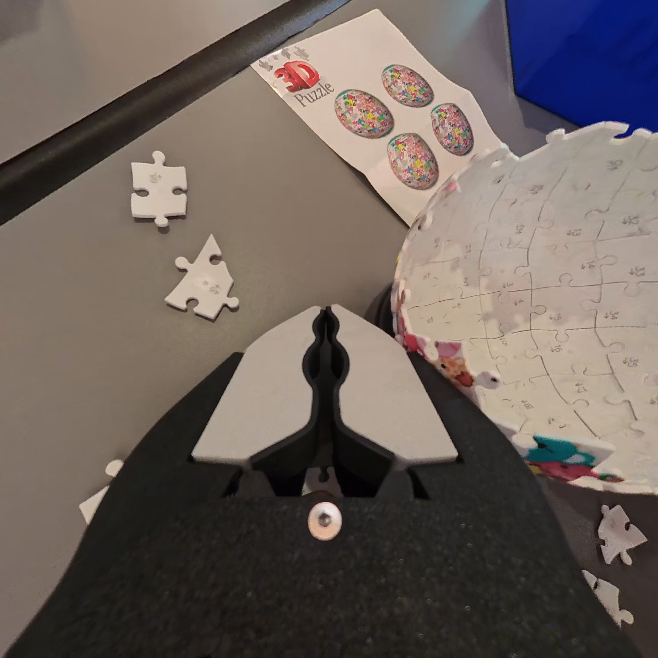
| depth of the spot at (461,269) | 0.14 m |
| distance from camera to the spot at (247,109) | 0.17 m |
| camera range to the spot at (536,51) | 0.25 m |
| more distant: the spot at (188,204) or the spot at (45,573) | the spot at (188,204) |
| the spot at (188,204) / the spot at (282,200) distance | 0.05 m |
